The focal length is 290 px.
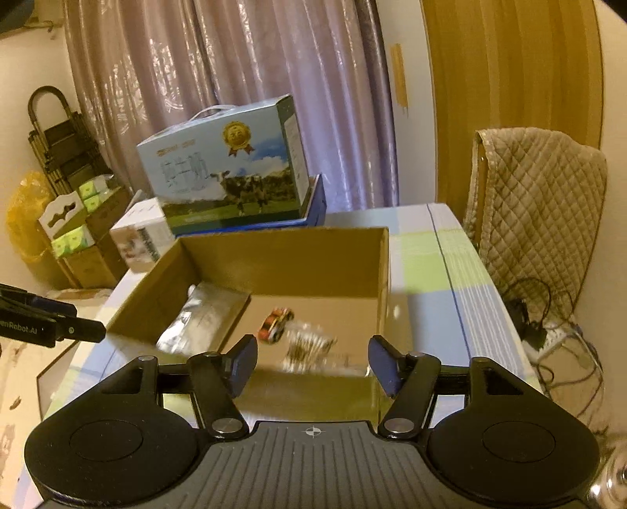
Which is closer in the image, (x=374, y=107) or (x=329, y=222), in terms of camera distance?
(x=329, y=222)

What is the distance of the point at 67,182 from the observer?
1.26 metres

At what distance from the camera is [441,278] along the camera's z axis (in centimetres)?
44.6

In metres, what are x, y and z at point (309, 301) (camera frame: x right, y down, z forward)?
(-0.006, 0.046, 0.460)

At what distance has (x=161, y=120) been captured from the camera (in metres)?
1.34

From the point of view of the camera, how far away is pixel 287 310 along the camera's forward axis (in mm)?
435

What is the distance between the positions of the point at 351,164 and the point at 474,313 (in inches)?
46.39

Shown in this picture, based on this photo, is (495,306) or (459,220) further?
(459,220)

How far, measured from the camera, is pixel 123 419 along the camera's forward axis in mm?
51

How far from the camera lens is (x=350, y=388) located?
0.22 meters

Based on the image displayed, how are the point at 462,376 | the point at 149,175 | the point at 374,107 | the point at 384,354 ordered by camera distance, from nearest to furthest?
the point at 462,376
the point at 384,354
the point at 149,175
the point at 374,107

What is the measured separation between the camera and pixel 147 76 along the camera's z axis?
115.7 centimetres

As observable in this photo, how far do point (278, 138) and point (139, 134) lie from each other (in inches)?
59.95

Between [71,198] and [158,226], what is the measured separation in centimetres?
123.8

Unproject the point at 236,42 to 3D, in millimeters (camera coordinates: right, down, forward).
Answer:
(-366, -1097, 1052)

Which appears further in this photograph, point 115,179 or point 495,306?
point 115,179

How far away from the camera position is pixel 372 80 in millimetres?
1096

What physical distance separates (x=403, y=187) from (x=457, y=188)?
2.202ft

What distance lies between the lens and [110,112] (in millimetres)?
1298

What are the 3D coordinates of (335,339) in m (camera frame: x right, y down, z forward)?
(0.030, 0.092, 0.395)

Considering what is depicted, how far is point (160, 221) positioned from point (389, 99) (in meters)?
1.13

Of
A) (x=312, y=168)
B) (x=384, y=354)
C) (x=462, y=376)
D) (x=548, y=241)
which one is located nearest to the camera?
(x=462, y=376)

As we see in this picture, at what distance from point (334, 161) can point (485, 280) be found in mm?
1146
